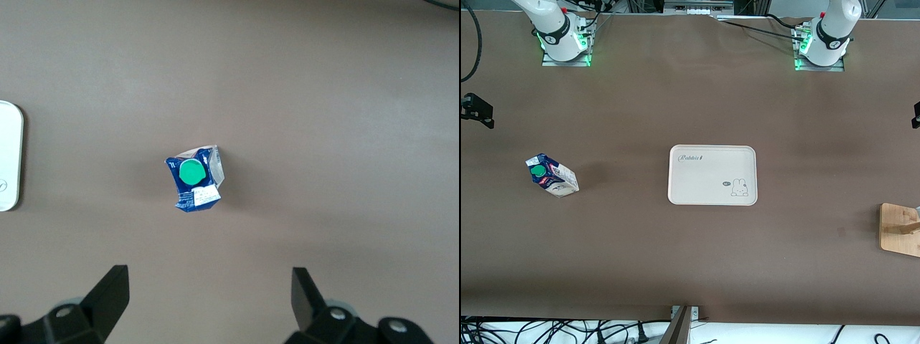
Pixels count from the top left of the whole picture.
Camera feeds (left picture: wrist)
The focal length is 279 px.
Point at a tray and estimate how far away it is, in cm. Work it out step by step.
Pixel: (8, 158)
Edge pixels: (12, 104), (12, 208)
Size in the image = 208 - 104 = 104 px
Real size: about 20.8 cm
Distance from the camera = focal length * real size / size in the image = 279 * 20.8 / 104 = 55.8 cm
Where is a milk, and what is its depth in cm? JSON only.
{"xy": [195, 180], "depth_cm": 36.3}
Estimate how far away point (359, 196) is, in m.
0.564
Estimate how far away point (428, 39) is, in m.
0.527
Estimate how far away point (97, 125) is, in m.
0.546
